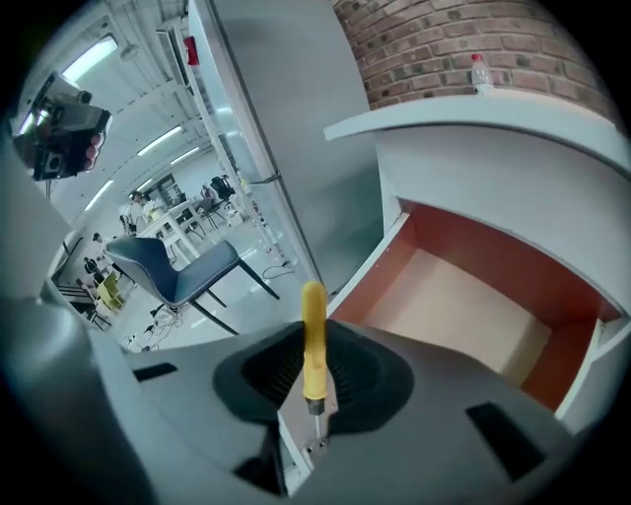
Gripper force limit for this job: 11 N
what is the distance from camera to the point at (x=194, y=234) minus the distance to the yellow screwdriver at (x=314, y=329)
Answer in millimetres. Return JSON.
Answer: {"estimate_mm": 3157}
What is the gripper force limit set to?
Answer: 11 N
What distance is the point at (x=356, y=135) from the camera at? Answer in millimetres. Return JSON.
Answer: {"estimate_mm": 529}
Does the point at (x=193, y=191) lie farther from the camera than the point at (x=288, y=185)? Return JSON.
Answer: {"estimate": true}
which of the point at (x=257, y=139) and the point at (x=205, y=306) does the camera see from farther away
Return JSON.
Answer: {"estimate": "point at (x=205, y=306)"}
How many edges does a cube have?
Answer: A cube has twelve edges.
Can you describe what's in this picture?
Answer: A gripper holds a yellow-handled tool beside an open drawer in a white unit, with a brick-patterned wall behind it and a bright room with chairs and tables to the left.
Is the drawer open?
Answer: Yes, it's open.
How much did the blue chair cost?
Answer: The photo can't tell me that.
